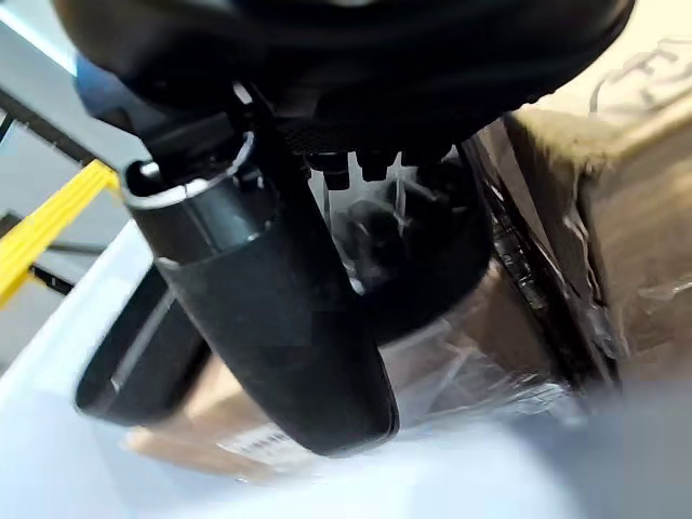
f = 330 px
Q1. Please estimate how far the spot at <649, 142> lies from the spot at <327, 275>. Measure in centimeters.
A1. 8.4 centimeters

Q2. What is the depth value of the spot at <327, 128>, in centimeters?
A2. 6.4 centimeters

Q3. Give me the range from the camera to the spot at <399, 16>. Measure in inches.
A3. 1.7 inches

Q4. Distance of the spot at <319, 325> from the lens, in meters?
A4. 0.066 meters

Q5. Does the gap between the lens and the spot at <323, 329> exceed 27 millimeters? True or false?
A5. true

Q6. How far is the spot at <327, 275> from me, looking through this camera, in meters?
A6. 0.066 meters

